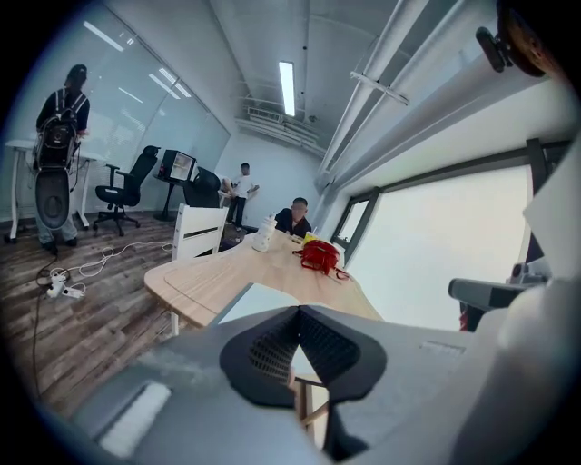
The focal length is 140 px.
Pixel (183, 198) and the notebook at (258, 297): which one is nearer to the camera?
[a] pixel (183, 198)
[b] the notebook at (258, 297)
[b] the notebook at (258, 297)
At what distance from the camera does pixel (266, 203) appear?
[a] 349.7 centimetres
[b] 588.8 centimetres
[a] 349.7 centimetres
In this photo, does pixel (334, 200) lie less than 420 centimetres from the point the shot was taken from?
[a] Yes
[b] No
[a] Yes
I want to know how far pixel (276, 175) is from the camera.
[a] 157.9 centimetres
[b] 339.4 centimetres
[b] 339.4 centimetres
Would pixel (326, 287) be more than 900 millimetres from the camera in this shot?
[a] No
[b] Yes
[a] No
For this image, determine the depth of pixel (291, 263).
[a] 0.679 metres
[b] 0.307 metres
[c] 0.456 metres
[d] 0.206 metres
[a] 0.679 metres
